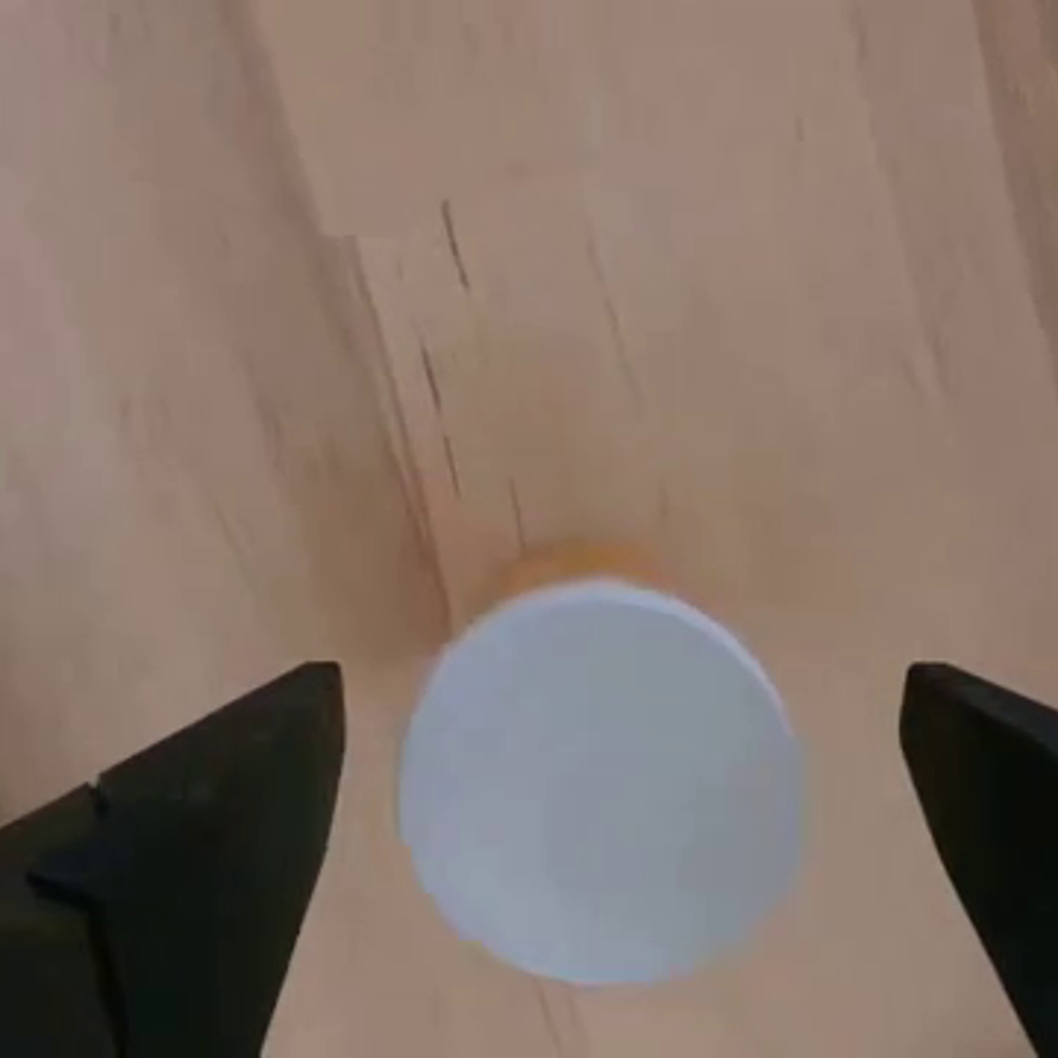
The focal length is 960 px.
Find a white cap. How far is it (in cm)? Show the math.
Pixel: (603, 777)
Opposite edges: (444, 648), (753, 923)
Size in the image = sqrt((753 - 444)^2 + (923 - 648)^2) = 414 px
Real size ≈ 4.5 cm
Depth = focal length * real size / size in the image = 960 * 4.5 / 414 = 10.4 cm
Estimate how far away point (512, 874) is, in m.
0.102
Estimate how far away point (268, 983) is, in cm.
8.5
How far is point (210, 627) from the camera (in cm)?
16.8
